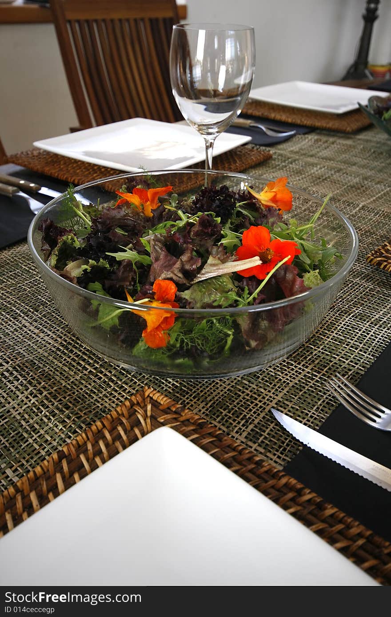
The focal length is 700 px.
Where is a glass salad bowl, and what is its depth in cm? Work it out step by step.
Location: (191, 268)
Edge pixels: (35, 261), (346, 273)
Apparent span = √((346 - 35)² + (273 - 261)²) = 311 px
Actual span ≈ 29.3 cm
Distance = focal length × actual span / apparent span = 700 × 29.3 / 311 = 65.9 cm
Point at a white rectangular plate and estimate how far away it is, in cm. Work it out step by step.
Location: (139, 145)
Edge pixels: (34, 144), (249, 140)
Apparent span = √((249 - 34)² + (144 - 140)²) = 215 px
Actual span ≈ 32.6 cm
Distance = focal length × actual span / apparent span = 700 × 32.6 / 215 = 106.1 cm
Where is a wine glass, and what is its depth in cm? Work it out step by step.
Location: (210, 75)
Edge pixels: (205, 183), (213, 23)
Apparent span = √((213 - 205)² + (183 - 23)²) = 160 px
Actual span ≈ 18.5 cm
Distance = focal length × actual span / apparent span = 700 × 18.5 / 160 = 80.9 cm
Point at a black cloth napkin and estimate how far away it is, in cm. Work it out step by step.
Location: (270, 124)
Edge pixels: (226, 131), (313, 130)
Apparent span = √((313 - 226)² + (131 - 130)²) = 87 px
Actual span ≈ 15.1 cm
Distance = focal length × actual span / apparent span = 700 × 15.1 / 87 = 121.5 cm
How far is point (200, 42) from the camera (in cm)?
78.6
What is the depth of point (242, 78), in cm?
80.7
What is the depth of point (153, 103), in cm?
149.8
